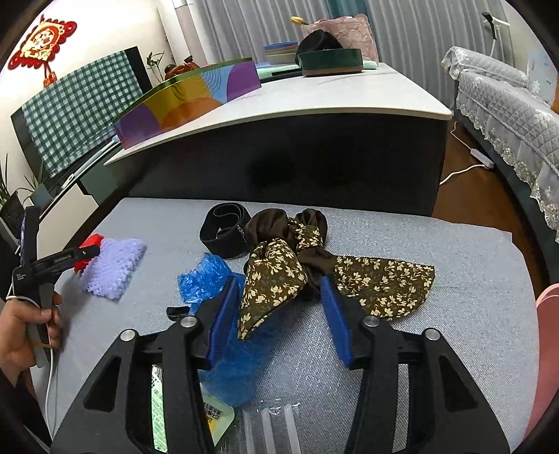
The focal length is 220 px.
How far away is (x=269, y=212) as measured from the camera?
15.5 centimetres

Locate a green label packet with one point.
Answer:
(157, 412)

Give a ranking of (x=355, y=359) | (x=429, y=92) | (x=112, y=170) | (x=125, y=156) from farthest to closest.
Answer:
(x=429, y=92) → (x=112, y=170) → (x=125, y=156) → (x=355, y=359)

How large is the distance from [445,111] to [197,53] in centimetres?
204.6

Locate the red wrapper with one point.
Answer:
(92,242)

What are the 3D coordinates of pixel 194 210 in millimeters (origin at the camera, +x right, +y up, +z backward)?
(-112, 26, -269)

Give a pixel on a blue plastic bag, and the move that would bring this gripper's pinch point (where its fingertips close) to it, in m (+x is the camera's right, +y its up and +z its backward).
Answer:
[206, 279], offset (-0.045, 0.006, 0.007)

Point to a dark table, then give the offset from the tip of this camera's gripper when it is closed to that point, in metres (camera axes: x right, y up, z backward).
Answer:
(297, 147), offset (0.014, 0.107, -0.046)

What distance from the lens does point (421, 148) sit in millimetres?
129

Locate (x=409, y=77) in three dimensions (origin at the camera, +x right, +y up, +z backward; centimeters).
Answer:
(110.0, 129.1, -121.8)

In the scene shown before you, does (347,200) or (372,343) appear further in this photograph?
(347,200)

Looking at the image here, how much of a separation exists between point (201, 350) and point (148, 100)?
330 mm

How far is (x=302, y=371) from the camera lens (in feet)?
0.363

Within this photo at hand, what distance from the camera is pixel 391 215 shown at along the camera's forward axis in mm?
178

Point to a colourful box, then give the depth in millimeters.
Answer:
(189, 94), 237 millimeters

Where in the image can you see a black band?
(224, 227)

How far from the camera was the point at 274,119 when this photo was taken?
6.41 inches

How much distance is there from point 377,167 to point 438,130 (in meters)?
0.062

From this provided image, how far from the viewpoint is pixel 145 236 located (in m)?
0.261

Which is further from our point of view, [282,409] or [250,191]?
[250,191]

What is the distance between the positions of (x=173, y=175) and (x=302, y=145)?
19.8cm

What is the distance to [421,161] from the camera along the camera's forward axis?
136 mm

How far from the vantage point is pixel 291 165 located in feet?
0.628
